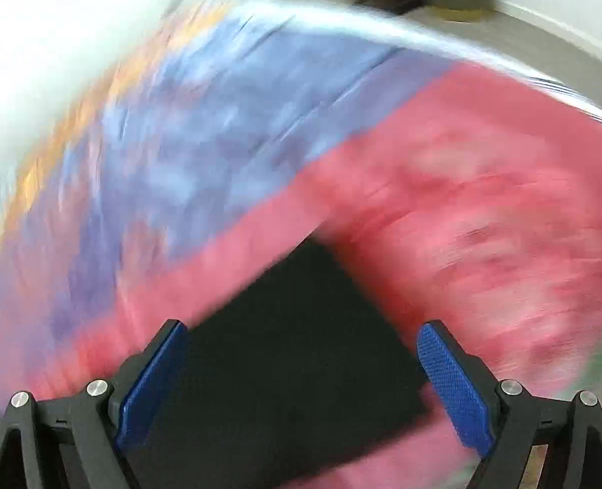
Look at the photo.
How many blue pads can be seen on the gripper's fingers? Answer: There are two blue pads.
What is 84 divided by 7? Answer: 84 divided by 7 is 12.
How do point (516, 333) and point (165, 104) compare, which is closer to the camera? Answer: Point (516, 333) is closest.
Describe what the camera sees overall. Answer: A piece of black material lies on a colourful fabric surface with red, pink, blue and purple areas. The gripper reaches in from the bottom of the view, and the picture is rather blurry. A bit of floor shows in the top right.
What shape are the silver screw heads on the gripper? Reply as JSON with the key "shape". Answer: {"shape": "round"}
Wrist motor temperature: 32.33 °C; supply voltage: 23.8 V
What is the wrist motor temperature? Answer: The wrist motor temperature is 32.33 °C.
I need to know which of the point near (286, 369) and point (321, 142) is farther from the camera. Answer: Point (321, 142) is more distant.
